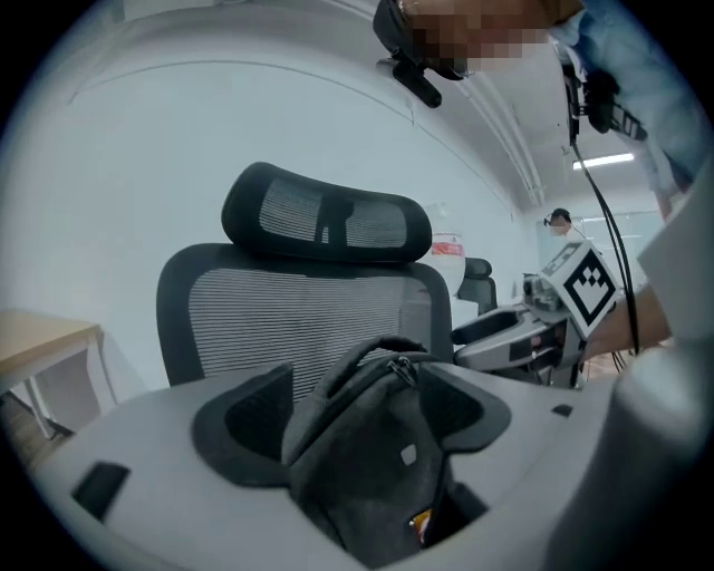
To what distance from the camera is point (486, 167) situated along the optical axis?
144.8cm

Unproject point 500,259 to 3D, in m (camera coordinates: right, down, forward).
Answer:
(1.518, -0.278, 1.484)

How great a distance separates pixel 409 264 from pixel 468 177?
4.942 feet

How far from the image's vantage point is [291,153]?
572 mm

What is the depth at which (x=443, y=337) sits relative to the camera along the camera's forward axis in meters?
0.342

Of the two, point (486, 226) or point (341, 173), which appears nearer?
point (341, 173)

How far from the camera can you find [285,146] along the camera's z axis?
556 millimetres

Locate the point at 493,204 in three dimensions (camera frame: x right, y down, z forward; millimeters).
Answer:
(1485, -887, 1457)

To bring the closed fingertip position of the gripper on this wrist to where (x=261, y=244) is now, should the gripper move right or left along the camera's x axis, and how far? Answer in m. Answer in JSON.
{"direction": "left", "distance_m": 0.142}

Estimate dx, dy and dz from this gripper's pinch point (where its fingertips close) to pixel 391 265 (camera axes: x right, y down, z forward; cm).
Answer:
(5.7, -9.2, 22.1)

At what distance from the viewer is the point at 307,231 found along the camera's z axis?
0.250 metres

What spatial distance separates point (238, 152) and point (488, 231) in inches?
75.52

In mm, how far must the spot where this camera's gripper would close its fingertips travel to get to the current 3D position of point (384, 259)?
233

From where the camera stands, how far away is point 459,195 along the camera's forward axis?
1.099m

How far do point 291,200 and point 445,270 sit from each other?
0.670 meters

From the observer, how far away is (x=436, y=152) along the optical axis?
0.990 metres

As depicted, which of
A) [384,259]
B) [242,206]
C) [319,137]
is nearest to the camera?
[242,206]

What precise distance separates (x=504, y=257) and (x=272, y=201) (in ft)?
7.381

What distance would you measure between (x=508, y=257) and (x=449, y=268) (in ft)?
5.605

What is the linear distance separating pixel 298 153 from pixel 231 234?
628mm

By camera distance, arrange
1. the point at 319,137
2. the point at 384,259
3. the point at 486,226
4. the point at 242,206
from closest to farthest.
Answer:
the point at 242,206 → the point at 384,259 → the point at 319,137 → the point at 486,226

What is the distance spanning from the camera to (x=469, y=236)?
115.6cm

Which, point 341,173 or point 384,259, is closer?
point 384,259

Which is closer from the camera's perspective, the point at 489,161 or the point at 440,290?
the point at 440,290

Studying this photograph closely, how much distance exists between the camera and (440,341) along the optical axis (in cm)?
33.8

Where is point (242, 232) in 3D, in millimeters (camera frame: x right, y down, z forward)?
(-157, -72, 198)
